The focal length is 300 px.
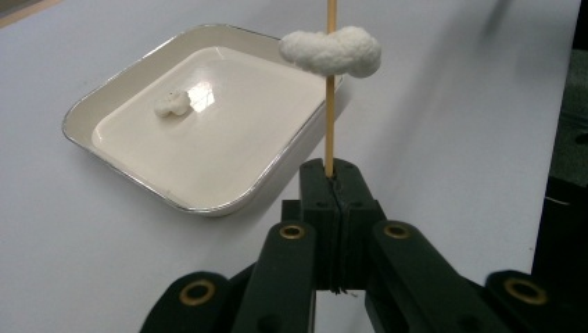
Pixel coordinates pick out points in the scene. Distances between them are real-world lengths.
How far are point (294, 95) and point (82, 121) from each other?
0.147m

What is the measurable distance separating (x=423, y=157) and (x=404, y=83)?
70mm

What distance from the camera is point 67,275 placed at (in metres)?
0.150

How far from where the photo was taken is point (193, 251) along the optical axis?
153 millimetres

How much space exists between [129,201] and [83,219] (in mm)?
26

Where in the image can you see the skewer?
(330, 124)

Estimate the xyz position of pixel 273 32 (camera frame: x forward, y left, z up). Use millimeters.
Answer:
(282, 19, 126)

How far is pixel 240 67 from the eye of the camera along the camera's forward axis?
24.5 centimetres

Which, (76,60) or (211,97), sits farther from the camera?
(76,60)

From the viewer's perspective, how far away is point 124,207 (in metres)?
0.172

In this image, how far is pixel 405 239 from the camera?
68 mm

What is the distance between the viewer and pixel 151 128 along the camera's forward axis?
20.8cm

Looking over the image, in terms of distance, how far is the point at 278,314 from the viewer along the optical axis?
0.050 meters

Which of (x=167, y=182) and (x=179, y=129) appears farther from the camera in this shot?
(x=179, y=129)

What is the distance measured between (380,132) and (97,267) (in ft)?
0.579

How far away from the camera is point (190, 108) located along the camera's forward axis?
217 mm

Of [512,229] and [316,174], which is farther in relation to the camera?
[512,229]

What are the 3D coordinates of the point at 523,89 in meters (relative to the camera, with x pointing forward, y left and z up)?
(0.208, -0.160, 0.054)
